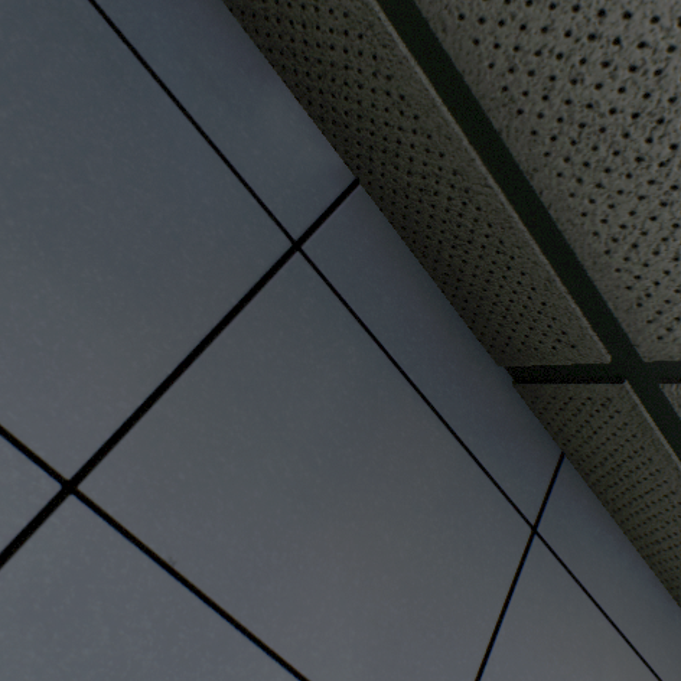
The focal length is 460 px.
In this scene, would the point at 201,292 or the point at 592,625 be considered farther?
the point at 592,625

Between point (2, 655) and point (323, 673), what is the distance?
1.49 ft

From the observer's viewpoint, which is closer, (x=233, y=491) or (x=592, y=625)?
(x=233, y=491)

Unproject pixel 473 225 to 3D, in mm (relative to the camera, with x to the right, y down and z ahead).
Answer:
(229, -203, 819)

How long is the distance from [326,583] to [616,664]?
34.9 inches

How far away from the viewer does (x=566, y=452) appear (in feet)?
3.87

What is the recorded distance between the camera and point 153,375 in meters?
0.63

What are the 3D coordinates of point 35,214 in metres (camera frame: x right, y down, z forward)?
(-0.39, -0.16, 0.55)

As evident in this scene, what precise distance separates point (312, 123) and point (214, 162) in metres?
0.23

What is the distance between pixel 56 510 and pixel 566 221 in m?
0.81

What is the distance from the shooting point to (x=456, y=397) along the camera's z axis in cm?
99

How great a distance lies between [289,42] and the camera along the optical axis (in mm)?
729

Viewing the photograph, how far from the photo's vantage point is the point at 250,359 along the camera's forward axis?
2.35ft

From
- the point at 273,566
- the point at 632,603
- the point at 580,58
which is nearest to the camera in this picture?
the point at 580,58

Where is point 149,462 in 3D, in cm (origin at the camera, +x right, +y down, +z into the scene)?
(-26, 16, 62)

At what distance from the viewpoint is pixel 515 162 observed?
71 centimetres

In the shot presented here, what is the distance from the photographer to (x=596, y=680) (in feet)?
3.84

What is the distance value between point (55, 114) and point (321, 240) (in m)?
0.45

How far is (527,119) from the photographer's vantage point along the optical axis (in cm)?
64

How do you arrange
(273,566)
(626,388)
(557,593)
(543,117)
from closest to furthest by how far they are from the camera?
(543,117)
(273,566)
(626,388)
(557,593)

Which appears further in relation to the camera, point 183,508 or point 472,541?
point 472,541

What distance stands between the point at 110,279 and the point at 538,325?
2.48 ft

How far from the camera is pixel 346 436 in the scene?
815mm
